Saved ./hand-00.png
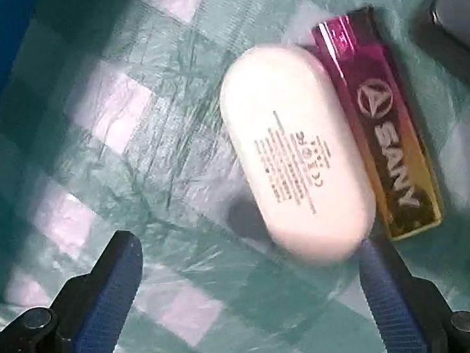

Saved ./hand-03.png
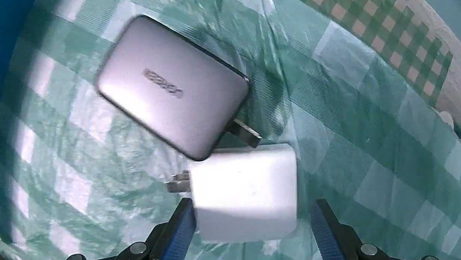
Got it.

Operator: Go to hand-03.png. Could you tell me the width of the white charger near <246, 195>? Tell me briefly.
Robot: That'd be about 51 millimeters.
